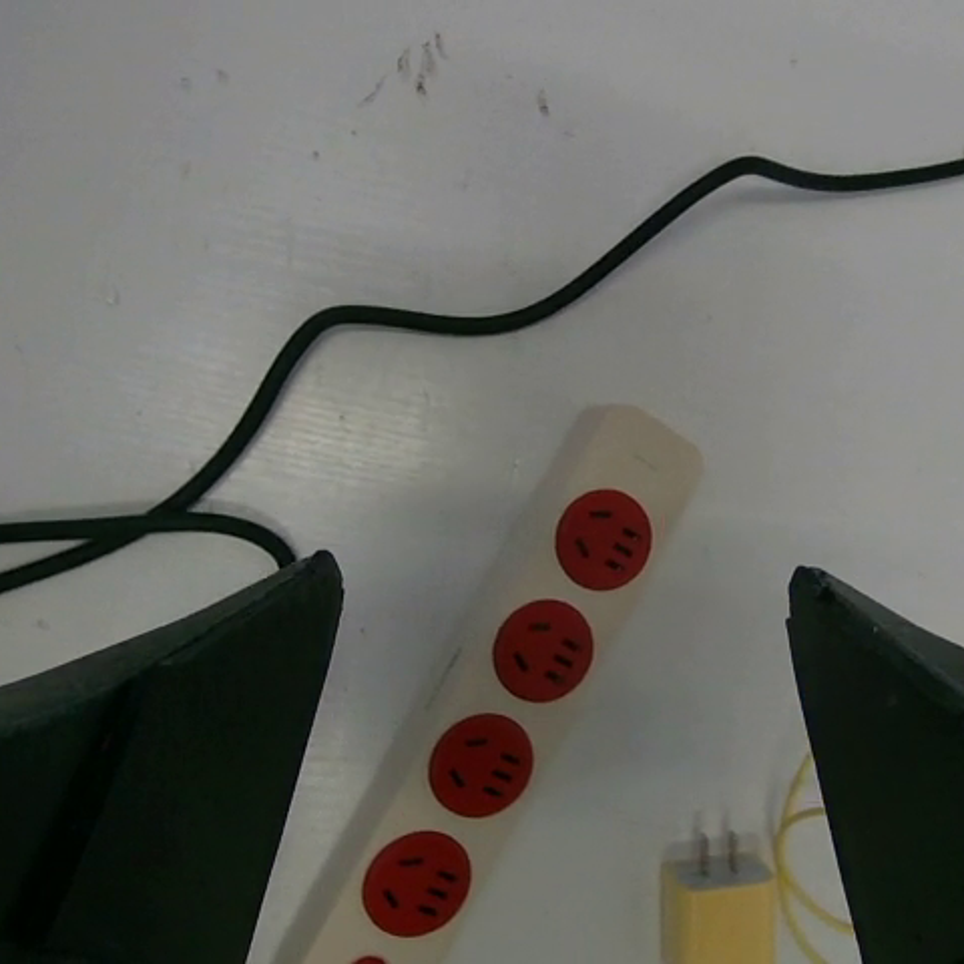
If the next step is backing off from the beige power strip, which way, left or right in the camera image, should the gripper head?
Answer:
Right.
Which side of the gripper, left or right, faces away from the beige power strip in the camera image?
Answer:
Right.
